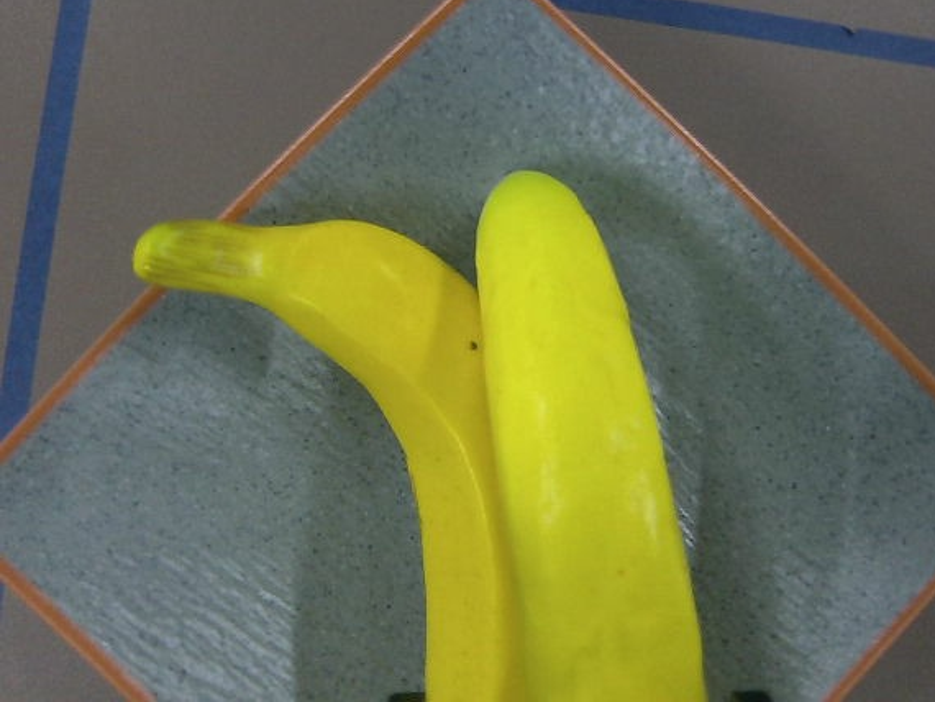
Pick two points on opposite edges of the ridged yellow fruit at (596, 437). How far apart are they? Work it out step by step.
True size ~ 3.1 cm
Edges: (495, 451), (658, 430)
Size in the image = sqrt((658 - 495)**2 + (451 - 430)**2) = 164 px
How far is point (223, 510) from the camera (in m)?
0.21
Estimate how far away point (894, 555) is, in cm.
21.4
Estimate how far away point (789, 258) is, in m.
0.21
